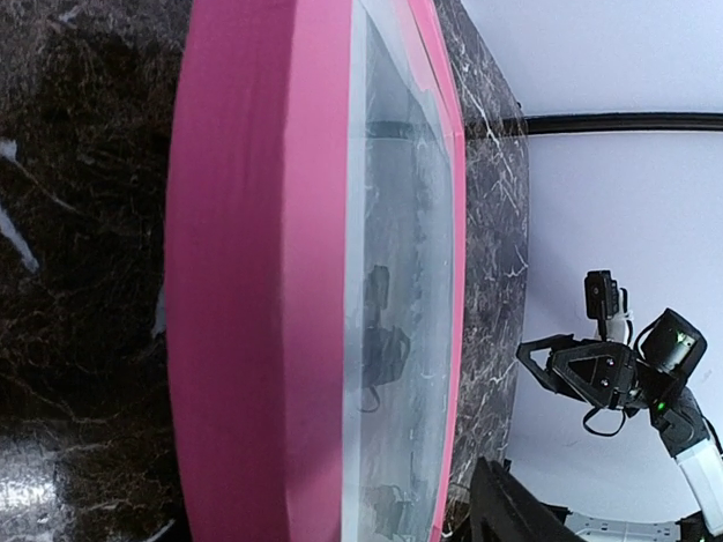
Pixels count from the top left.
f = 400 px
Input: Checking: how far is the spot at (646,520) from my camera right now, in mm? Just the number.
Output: 563
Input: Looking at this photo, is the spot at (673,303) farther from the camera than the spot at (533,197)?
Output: no
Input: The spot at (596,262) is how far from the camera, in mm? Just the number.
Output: 701
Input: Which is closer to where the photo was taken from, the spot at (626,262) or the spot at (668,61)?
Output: spot at (668,61)
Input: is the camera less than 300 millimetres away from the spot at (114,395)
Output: yes
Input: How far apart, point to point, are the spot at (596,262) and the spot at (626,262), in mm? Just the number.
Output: 64
